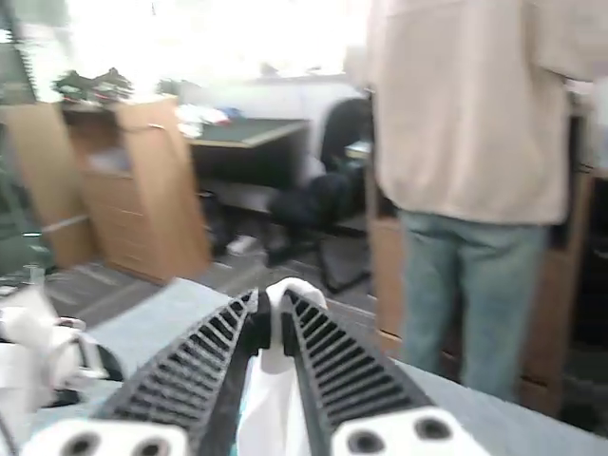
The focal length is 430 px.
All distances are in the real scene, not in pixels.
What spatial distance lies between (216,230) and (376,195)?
1.418m

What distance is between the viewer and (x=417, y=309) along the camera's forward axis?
3.418ft

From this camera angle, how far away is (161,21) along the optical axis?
8.431 ft

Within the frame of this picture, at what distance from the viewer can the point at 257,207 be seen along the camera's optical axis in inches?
98.07

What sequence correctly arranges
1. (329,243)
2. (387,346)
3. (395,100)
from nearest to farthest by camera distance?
1. (395,100)
2. (387,346)
3. (329,243)

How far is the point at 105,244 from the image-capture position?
2344 millimetres

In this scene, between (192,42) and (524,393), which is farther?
(192,42)

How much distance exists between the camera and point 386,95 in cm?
82.4

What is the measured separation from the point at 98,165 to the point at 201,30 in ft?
3.207

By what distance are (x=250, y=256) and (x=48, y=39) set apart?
1.704 metres

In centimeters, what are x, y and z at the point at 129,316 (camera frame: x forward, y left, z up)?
(71.7, 27.9, -15.6)

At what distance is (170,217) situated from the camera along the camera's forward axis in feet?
6.792

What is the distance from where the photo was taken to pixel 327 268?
1.929 metres

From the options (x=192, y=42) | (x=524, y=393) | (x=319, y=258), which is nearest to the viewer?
(x=524, y=393)

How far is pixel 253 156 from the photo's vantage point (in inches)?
92.88

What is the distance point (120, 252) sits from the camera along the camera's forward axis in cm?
228.5

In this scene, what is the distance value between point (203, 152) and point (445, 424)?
2.516 metres

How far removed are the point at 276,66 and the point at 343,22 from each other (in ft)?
1.509

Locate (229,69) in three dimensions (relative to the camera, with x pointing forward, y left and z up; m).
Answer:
(2.482, 0.397, 0.876)

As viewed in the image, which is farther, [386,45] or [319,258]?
[319,258]

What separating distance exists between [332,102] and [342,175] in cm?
57.1

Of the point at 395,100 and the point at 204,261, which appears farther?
the point at 204,261

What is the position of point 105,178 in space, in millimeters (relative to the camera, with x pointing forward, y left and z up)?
(2060, 916, 211)
